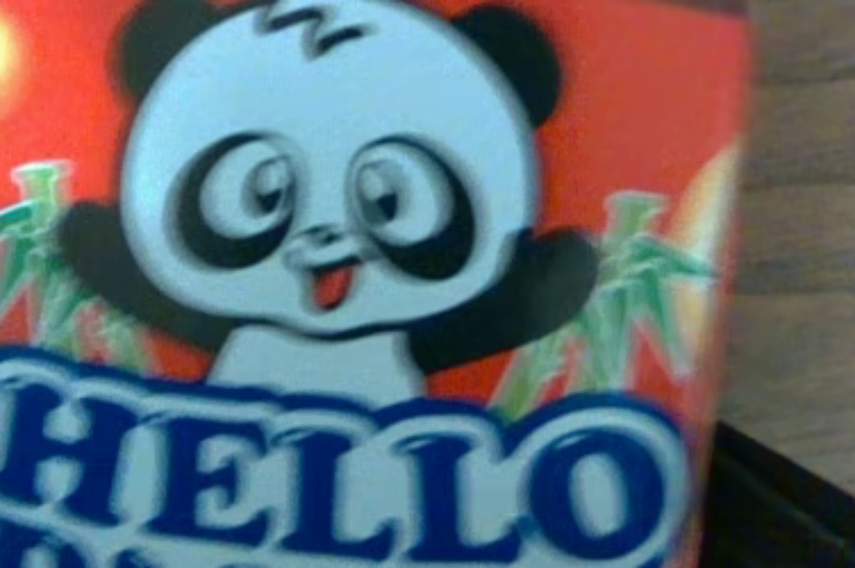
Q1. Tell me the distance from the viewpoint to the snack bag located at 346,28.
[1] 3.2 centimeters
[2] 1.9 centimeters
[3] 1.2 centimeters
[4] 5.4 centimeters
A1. [4]

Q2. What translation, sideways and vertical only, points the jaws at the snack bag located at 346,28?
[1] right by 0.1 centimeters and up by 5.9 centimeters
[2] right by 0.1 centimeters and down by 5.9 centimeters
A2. [1]

